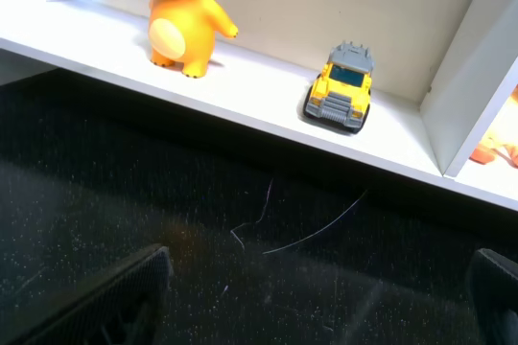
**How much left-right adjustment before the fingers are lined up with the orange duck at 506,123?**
Compared with the fingertips, the orange duck at 506,123 sits off to the side by 8.2 in right.

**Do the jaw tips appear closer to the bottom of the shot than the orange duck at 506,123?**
Yes.

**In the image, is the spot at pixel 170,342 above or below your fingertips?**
The spot at pixel 170,342 appears below the fingertips in the image.

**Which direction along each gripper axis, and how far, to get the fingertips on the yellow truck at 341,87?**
To touch the yellow truck at 341,87, the robot must shift its gripper 0.9 in right, 0.6 in up and 9.1 in forward.

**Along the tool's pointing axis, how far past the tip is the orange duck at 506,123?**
Looking down the gripper's axis, the fingertips are behind the orange duck at 506,123 by 10.6 in.

